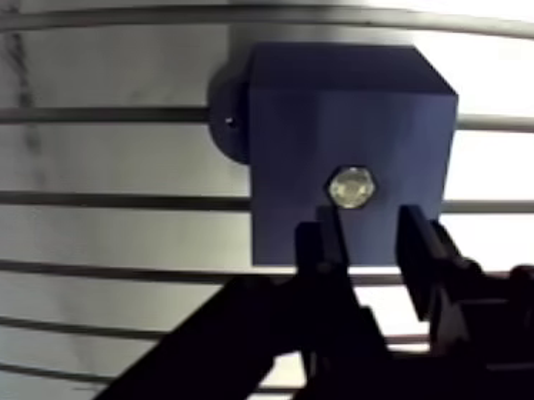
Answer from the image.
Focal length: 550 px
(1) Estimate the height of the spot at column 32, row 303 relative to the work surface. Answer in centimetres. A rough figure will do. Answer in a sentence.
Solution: The spot at column 32, row 303 is 0 centimeters above the work surface.
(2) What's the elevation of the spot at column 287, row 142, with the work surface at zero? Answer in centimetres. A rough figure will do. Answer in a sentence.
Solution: The spot at column 287, row 142 is 7 centimeters above the work surface.
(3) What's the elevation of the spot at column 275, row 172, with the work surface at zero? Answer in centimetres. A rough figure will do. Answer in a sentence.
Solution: Measured up from the work surface, the spot at column 275, row 172 is at 7 centimeters.
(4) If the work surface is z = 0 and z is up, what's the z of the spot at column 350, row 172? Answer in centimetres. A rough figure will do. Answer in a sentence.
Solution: The spot at column 350, row 172 is 7 centimeters above the work surface.
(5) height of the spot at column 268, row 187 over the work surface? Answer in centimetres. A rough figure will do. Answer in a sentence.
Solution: Relative to the work surface, the height of the spot at column 268, row 187 is 7 centimeters.
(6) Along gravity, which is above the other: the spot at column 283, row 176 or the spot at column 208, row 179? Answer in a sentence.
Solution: The one that's higher is the spot at column 283, row 176.
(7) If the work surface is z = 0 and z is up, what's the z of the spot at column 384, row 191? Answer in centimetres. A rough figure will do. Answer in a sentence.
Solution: Relative to the work surface, the height of the spot at column 384, row 191 is 7 centimeters.
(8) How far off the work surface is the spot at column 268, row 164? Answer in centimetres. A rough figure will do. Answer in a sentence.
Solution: Relative to the work surface, the height of the spot at column 268, row 164 is 7 centimeters.
